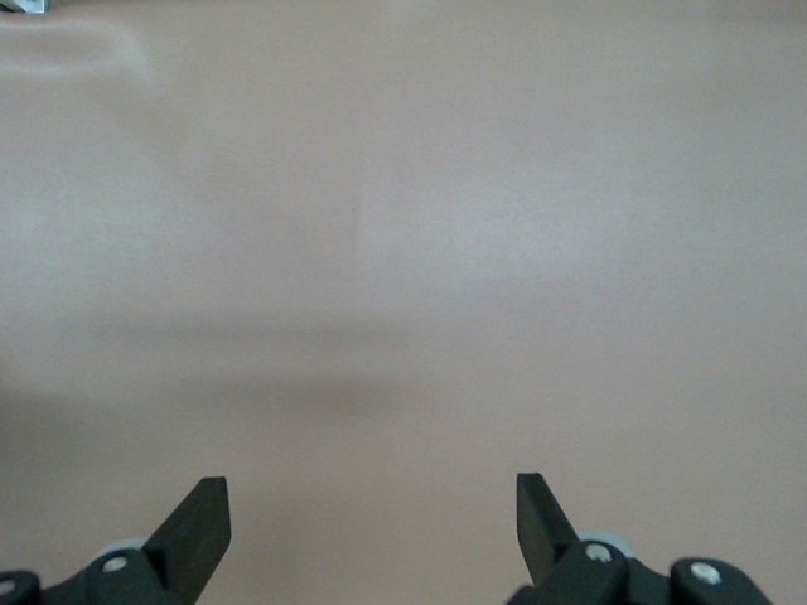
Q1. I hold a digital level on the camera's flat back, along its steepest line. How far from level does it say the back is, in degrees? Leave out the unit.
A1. 5

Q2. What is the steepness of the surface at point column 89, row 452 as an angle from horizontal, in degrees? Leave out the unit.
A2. 0

